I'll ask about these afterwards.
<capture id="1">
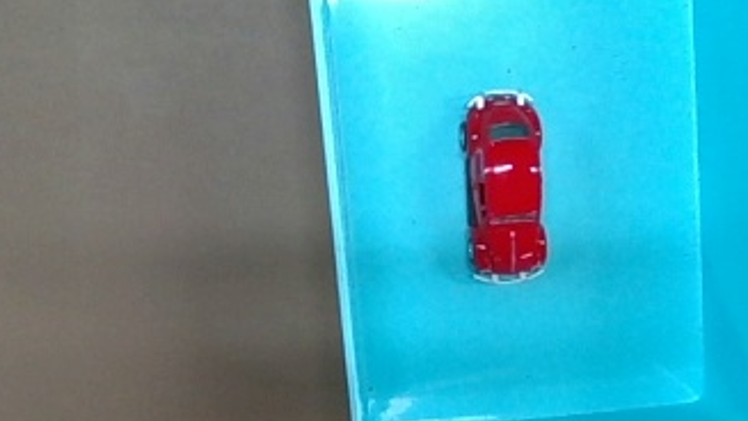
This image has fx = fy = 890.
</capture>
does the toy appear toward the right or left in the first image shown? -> right
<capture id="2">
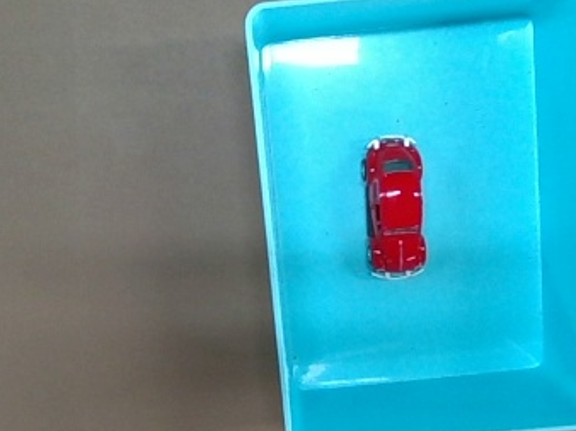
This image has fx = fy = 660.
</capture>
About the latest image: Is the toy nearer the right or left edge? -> right
